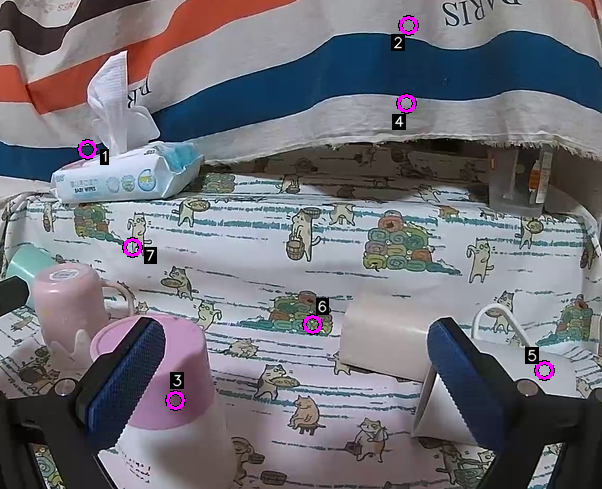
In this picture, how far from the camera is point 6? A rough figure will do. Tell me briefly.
Depth: 14 inches.
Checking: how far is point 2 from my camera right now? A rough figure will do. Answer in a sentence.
It's about 10 inches away.
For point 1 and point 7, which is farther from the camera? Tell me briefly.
Point 1, by depth.
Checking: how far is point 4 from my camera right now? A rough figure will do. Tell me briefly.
11 inches from the camera.
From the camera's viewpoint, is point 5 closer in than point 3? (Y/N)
N
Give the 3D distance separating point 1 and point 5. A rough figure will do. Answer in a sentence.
The distance is about 25 inches.
